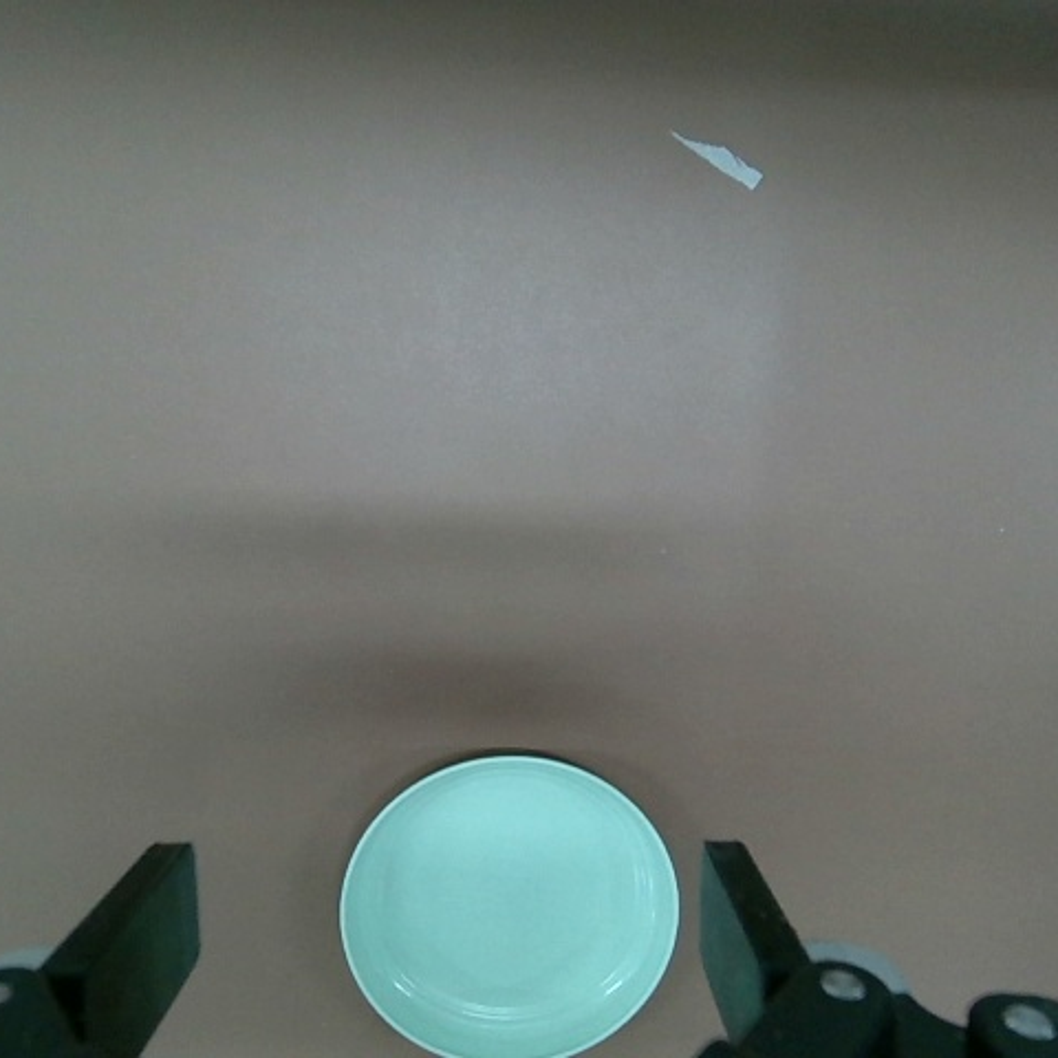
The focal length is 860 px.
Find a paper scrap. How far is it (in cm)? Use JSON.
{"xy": [710, 153], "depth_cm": 46.4}
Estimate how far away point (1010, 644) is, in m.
0.51
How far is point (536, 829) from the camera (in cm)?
51.1
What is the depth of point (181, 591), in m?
0.49
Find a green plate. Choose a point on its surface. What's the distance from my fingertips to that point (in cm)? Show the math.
Where the fingertips would meet: at (451, 861), depth ≈ 16.4 cm
Green plate: at (510, 893), depth ≈ 51.7 cm
Forward = object depth - fingertip depth = 51.7 - 16.4 = 35.3 cm
Right of the fingertips ≈ 1.4 cm
Down from the fingertips ≈ 15.3 cm
Straight-line distance = √(forward² + right² + down²) = √(35.3² + 1.4² + 15.3²) = 38.5 cm
